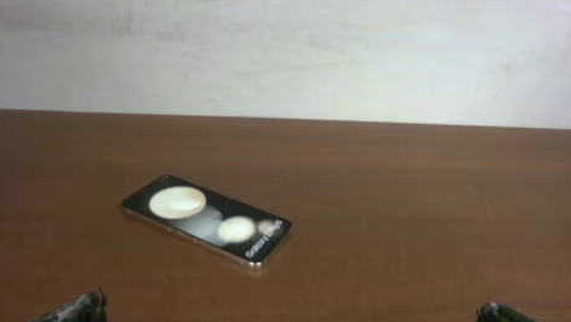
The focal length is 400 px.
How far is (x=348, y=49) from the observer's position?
0.586 m

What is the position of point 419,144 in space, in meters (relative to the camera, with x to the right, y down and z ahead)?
(0.198, -0.024, 0.584)

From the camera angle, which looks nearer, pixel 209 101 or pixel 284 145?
pixel 284 145

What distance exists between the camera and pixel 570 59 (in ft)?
2.011

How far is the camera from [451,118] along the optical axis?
2.140 ft

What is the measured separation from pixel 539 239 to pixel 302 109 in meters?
0.366

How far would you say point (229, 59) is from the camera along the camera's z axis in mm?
583

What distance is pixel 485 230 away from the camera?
0.414 m

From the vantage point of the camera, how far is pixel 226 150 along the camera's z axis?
534mm

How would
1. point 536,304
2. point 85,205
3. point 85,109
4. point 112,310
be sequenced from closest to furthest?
point 112,310 → point 536,304 → point 85,205 → point 85,109

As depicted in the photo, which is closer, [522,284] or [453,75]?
[522,284]

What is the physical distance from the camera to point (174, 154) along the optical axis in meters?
0.519

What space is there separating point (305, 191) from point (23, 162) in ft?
1.096

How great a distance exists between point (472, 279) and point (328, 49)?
1.222 ft

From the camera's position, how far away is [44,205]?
16.15 inches

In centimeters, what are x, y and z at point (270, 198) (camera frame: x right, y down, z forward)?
(-1.6, 4.2, 44.6)

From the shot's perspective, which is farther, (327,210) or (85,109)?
(85,109)

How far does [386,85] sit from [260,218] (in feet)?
1.084

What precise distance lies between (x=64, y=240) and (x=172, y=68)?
30.0cm

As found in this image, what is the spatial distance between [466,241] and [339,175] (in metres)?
0.167

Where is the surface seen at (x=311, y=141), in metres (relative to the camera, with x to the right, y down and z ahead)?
(0.037, -0.027, 0.571)

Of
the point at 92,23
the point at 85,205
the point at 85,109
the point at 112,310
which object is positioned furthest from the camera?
the point at 85,109

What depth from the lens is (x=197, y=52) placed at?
57.5 cm
